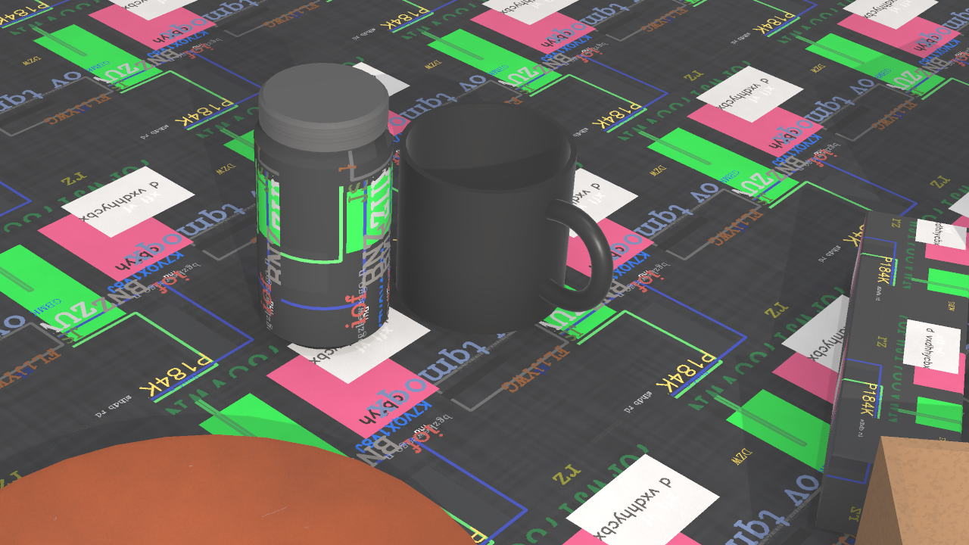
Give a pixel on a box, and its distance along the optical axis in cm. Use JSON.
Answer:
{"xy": [896, 354], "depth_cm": 75.0}

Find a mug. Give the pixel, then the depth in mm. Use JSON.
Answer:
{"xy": [491, 234], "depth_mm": 781}

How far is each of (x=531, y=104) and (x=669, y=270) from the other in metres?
0.171

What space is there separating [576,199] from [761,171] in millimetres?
109

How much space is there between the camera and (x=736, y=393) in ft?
2.586

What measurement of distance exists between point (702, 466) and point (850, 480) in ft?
0.233

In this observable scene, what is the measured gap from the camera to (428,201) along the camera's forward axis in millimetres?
782

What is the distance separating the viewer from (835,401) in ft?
2.513

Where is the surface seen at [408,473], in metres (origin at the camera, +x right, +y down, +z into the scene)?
(-0.032, 0.085, 0.733)

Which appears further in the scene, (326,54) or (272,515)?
(326,54)

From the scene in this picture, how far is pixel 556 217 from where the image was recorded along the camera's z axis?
0.782 metres

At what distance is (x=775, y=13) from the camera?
110.2 cm

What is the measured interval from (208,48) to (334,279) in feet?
0.999

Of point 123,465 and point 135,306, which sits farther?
point 135,306

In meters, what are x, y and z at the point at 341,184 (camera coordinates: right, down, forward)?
(-0.061, -0.038, 0.741)

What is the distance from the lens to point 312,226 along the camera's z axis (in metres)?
0.752

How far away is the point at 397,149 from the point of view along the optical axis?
3.097 ft

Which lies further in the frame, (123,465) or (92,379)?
(92,379)

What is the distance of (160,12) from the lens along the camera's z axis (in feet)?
3.473
